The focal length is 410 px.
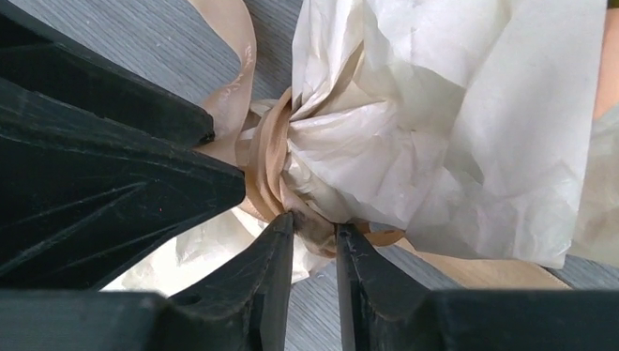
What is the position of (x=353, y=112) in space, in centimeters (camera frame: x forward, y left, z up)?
(13.1, -1.4, 2.0)

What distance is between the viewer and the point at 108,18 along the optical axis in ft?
0.846

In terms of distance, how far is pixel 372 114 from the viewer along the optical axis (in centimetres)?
12.8

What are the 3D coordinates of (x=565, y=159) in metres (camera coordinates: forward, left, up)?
(0.085, -0.055, 0.004)

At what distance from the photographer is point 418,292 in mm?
80

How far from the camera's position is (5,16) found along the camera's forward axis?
0.109m

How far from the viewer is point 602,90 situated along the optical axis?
8.5cm

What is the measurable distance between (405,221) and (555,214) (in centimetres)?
3.7

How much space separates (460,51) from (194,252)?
12.7 cm

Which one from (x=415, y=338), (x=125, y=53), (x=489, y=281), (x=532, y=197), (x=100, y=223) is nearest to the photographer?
(x=415, y=338)

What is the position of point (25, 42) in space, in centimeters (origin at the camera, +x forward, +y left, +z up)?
(11.4, 7.9, 3.7)

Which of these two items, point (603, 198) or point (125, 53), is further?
point (125, 53)

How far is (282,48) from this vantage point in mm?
204

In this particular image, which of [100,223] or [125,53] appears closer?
[100,223]

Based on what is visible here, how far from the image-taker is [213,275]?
0.092 meters

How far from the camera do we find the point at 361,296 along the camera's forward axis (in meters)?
0.078

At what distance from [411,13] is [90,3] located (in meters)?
0.242

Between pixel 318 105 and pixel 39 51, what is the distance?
0.273ft

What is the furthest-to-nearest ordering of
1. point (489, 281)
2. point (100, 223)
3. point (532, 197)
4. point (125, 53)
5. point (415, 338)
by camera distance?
point (125, 53)
point (489, 281)
point (100, 223)
point (532, 197)
point (415, 338)

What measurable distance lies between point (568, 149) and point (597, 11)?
0.028 m

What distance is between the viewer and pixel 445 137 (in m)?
0.109

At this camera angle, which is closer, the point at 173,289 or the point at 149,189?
the point at 149,189

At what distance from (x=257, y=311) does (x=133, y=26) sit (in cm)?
22.9
